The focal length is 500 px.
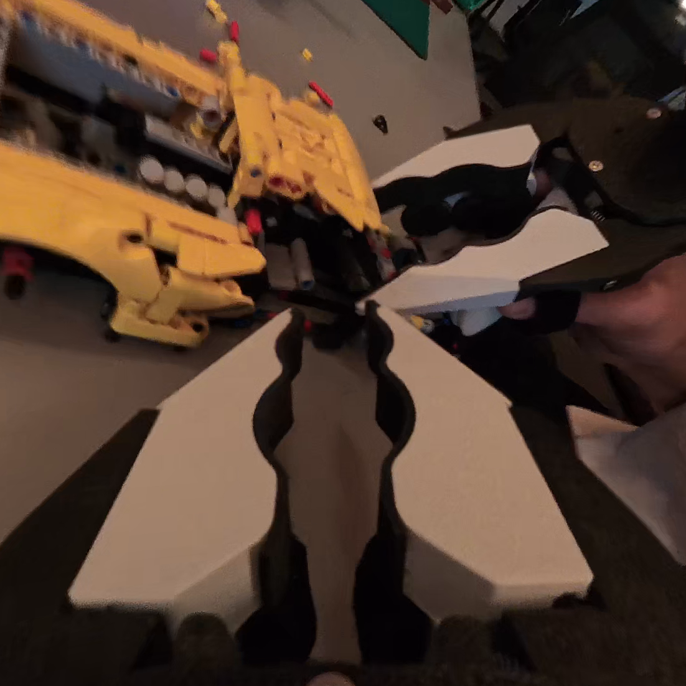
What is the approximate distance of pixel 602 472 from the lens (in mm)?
316

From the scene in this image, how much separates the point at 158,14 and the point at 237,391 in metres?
0.312

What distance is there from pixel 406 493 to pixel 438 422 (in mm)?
19

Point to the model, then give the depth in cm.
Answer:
[55,199], 13.1 cm

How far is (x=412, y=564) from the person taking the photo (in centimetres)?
7.0

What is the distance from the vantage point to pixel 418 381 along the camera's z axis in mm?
102

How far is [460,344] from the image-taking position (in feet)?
0.963

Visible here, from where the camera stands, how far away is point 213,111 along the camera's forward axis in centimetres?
19.3

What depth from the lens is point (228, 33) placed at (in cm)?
35.8

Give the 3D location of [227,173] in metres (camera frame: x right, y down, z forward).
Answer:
(-0.042, -0.062, 0.186)

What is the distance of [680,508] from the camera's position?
0.268m

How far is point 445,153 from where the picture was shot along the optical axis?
23.1 cm

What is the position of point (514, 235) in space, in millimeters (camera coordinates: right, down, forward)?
(71, -44, 207)
